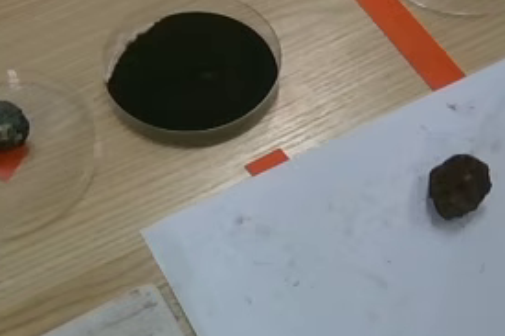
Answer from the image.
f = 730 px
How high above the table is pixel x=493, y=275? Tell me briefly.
It's 0 cm up.
